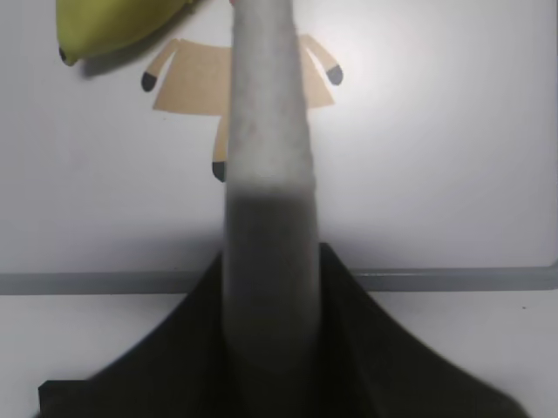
Question: I need the depth offset of the spot at pixel x=427, y=246 relative to the spot at pixel x=186, y=387, please.
Answer: 77 millimeters

Question: In this picture, how far from the camera is the spot at pixel x=165, y=27?
Answer: 139 millimeters

Question: Camera distance of the spot at pixel x=343, y=222?
Answer: 140 millimeters

Question: The spot at pixel x=460, y=264 is how far from the camera?
Answer: 137 millimeters

Question: What distance separates the spot at pixel x=513, y=260 from the camera?
Answer: 135 millimeters

